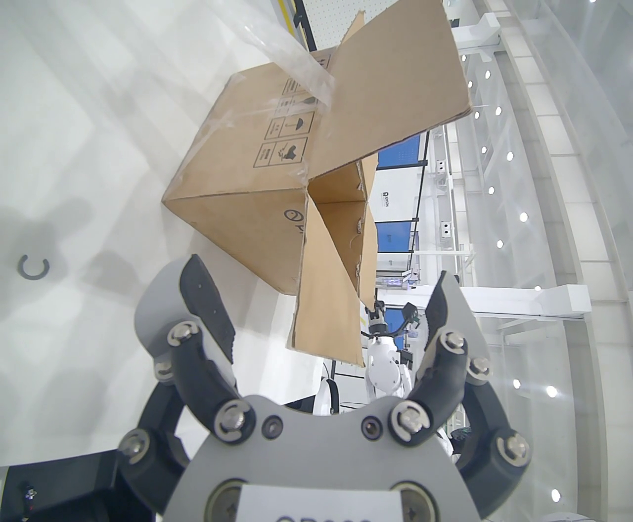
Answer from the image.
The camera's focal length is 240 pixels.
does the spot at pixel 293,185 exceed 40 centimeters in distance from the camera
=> No.
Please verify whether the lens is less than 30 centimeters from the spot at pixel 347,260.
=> No.
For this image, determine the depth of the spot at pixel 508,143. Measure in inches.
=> The depth is 222.4 inches.
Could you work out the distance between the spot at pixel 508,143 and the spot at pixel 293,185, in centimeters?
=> Best guess: 773.4 centimeters.
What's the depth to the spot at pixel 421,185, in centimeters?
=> 333.8 centimeters, roughly.
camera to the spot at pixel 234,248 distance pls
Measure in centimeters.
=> 30.6 centimeters from the camera.
